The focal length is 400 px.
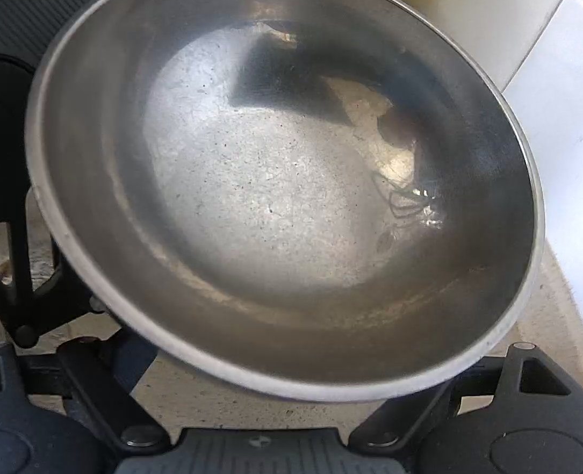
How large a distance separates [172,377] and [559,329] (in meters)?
0.250

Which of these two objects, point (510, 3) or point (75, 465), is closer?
point (75, 465)

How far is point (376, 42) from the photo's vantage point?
0.104 metres

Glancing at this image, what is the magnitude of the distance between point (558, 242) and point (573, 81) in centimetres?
11.3

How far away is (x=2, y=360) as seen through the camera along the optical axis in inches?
2.54

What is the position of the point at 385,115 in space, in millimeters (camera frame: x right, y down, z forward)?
(28, -35, 111)

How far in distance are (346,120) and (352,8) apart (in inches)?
1.31

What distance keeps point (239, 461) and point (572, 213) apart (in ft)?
0.892

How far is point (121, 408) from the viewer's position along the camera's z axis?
61mm

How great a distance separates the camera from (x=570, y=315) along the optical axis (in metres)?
0.229

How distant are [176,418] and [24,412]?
0.433 ft

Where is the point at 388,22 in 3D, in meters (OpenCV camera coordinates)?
(0.029, -0.062, 0.102)

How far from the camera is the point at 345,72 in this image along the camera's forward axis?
0.108 metres

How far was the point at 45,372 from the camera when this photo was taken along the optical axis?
0.071 meters

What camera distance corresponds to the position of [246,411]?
181mm

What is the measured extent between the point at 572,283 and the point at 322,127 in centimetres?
23.5

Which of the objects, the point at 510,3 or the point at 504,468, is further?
the point at 510,3

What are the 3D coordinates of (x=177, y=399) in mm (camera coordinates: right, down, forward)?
(-54, 79, 177)

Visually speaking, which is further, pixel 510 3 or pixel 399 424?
pixel 510 3

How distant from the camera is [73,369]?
6.9cm

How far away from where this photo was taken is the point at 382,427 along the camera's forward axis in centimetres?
6.0
